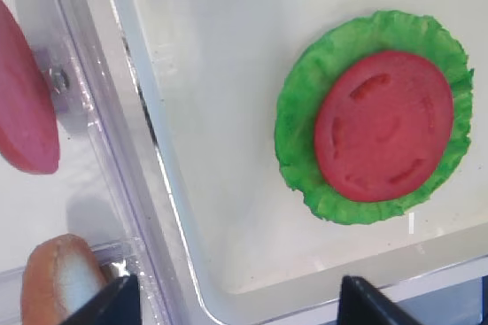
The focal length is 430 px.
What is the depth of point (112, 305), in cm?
9.7
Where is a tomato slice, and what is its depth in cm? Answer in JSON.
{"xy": [383, 123], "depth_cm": 24.0}
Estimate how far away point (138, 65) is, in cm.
23.6
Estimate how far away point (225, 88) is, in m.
0.249
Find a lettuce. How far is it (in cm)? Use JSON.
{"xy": [299, 115], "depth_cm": 23.9}
